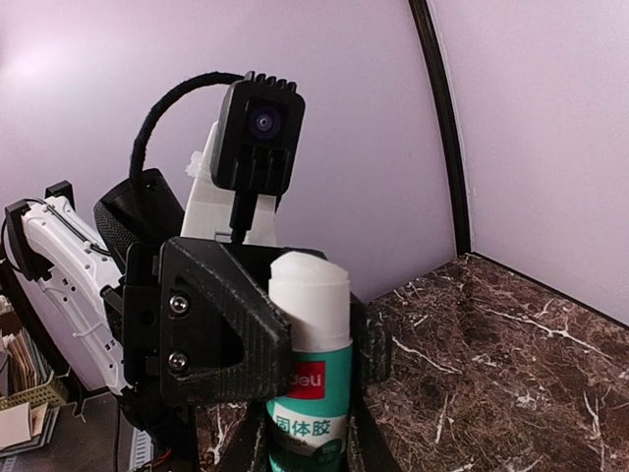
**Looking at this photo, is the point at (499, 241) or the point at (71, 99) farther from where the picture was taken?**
point at (499, 241)

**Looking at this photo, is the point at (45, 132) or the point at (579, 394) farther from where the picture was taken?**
point at (45, 132)

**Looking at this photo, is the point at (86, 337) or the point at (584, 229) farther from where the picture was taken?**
point at (584, 229)

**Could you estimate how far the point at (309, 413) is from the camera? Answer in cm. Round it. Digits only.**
8

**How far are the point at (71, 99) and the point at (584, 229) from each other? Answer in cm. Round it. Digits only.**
94

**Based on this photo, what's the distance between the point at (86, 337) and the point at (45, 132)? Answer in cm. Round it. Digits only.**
38

